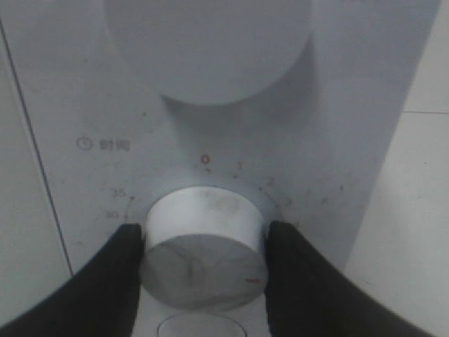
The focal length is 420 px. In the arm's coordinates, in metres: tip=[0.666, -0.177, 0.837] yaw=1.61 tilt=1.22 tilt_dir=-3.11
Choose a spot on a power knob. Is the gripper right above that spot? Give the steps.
Power knob: pixel (208, 27)
Where the gripper would land: (203, 252)
Offset right in the picture ≈ -0.002 m
Offset up in the picture ≈ -0.002 m
Picture right, in the arm's axes = (cos(yaw), sin(yaw)) = (cos(1.61), sin(1.61)) = (-0.039, 0.999)
Picture up, in the arm's axes = (-sin(yaw), cos(yaw)) = (-0.999, -0.039)
Move = offset right · picture right + offset up · picture up = -0.002 · (-0.039, 0.999) + (-0.002) · (-0.999, -0.039) = (0.002, -0.002) m
New position = tip + move = (0.666, -0.177) + (0.002, -0.002) = (0.668, -0.179) m
Length of the move = √(0.002² + (-0.002)²) = 0.003 m
Lined up (within 0.02 m)? 0.003 < 0.02, so yes
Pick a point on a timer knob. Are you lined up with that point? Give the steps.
Timer knob: pixel (200, 253)
Where the gripper would land: (203, 252)
Offset right in the picture ≈ -0.001 m
Offset up in the picture ≈ -0.007 m
Picture right, in the arm's axes = (cos(yaw), sin(yaw)) = (cos(1.61), sin(1.61)) = (-0.039, 0.999)
Picture up, in the arm's axes = (-sin(yaw), cos(yaw)) = (-0.999, -0.039)
Move = offset right · picture right + offset up · picture up = -0.001 · (-0.039, 0.999) + (-0.007) · (-0.999, -0.039) = (0.007, -0.001) m
New position = tip + move = (0.666, -0.177) + (0.007, -0.001) = (0.673, -0.178) m
Length of the move = √(0.007² + (-0.001)²) = 0.007 m
Lined up (within 0.02 m)? 0.007 < 0.02, so yes
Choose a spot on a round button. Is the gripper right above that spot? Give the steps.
Round button: pixel (200, 334)
Where the gripper would land: (203, 252)
Offset right in the picture ≈ 0.001 m
Offset up in the picture ≈ 0.005 m, ignoring height (the point only appears below the landing spot because of the viewpoint)
Picture right, in the arm's axes = (cos(yaw), sin(yaw)) = (cos(1.61), sin(1.61)) = (-0.039, 0.999)
Picture up, in the arm's axes = (-sin(yaw), cos(yaw)) = (-0.999, -0.039)
Move = offset right · picture right + offset up · picture up = 0.001 · (-0.039, 0.999) + 0.005 · (-0.999, -0.039) = (-0.005, 0.001) m
New position = tip + move = (0.666, -0.177) + (-0.005, 0.001) = (0.661, -0.176) m
Length of the move = √((-0.005)² + 0.001²) = 0.005 m
Lined up (within 0.02 m)? 0.005 < 0.02, so yes
